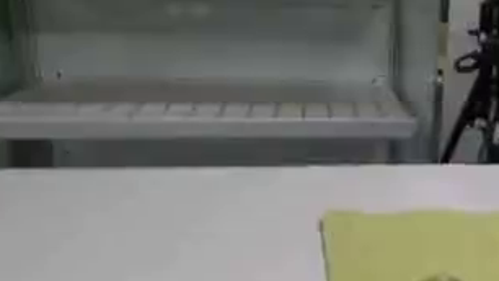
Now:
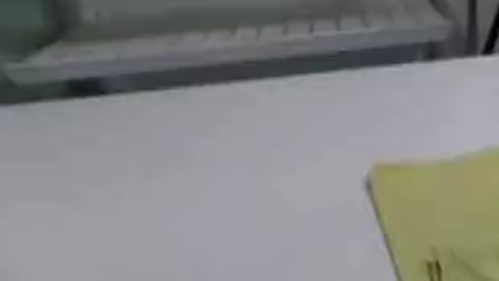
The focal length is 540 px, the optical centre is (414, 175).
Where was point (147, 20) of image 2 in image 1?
[108, 86]
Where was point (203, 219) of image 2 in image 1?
out of view
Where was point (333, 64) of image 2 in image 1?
[294, 148]
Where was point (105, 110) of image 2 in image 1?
[38, 183]
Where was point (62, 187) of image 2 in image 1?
out of view
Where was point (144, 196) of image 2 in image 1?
out of view
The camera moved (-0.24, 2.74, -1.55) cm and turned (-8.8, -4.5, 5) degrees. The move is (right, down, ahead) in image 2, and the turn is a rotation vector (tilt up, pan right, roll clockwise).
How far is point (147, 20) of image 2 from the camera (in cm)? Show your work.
Same point in image 1: (108, 86)
Lens distortion: small
Without the rotation = (108, 86) rotated by (8.8, 4.5, -5) degrees = (143, 29)
Parallax in y = 29 - 20 = 9 px, too small to triangulate
Estimated depth ≈ 130.4 cm
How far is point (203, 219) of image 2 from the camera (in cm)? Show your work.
Same point in image 1: out of view, so can't triangulate
Estimated depth ≈ 41.2 cm
